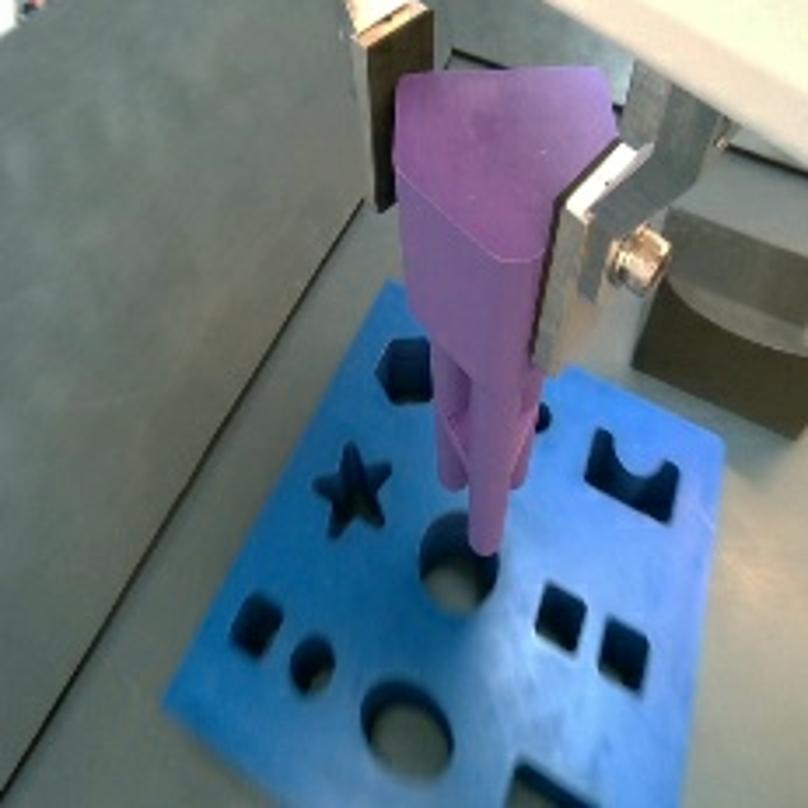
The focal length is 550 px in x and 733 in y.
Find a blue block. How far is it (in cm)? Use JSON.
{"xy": [575, 683], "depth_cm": 26.2}
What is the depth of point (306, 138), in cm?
43.9
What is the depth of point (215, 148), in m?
0.38
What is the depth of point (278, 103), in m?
0.42
